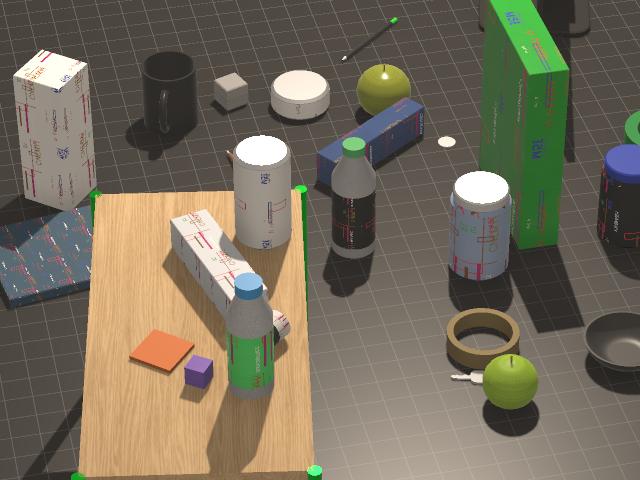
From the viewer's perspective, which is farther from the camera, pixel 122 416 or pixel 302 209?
pixel 302 209

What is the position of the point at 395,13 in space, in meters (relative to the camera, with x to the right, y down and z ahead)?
(0.116, -0.349, 3.707)

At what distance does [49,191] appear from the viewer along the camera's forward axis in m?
3.31

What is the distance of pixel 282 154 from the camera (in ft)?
9.00

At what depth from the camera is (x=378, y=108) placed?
345.0 cm

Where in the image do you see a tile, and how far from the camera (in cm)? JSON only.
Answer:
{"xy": [162, 351], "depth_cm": 265.3}

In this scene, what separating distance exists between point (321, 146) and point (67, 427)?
669 millimetres

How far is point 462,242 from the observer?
124.13 inches

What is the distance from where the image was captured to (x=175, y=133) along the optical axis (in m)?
3.45

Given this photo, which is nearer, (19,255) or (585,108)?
(19,255)

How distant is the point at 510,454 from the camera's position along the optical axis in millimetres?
2924

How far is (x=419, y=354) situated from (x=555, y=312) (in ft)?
0.65

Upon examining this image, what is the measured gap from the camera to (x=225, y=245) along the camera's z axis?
2.74m

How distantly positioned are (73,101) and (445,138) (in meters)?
0.55

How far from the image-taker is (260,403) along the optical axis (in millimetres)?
2591

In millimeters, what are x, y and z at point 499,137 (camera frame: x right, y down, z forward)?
(243, -139, 3258)

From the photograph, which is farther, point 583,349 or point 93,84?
point 93,84

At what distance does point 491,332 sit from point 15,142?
2.569 ft
